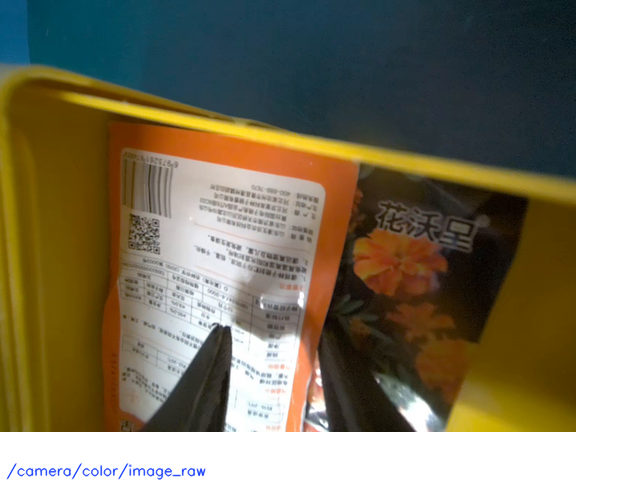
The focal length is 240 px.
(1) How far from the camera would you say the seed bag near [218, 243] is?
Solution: 8.9 cm
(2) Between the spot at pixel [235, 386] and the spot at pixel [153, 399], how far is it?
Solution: 4.7 cm
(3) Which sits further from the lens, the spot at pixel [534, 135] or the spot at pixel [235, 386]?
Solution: The spot at pixel [534, 135]
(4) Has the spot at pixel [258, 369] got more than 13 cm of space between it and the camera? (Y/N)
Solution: N
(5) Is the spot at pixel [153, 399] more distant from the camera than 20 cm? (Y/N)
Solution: N
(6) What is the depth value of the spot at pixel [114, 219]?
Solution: 9.8 cm
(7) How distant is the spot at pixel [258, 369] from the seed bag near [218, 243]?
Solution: 4.9 cm
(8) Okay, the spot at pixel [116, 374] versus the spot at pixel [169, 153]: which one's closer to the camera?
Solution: The spot at pixel [169, 153]
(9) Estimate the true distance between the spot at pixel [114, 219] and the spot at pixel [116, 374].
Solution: 7.5 cm
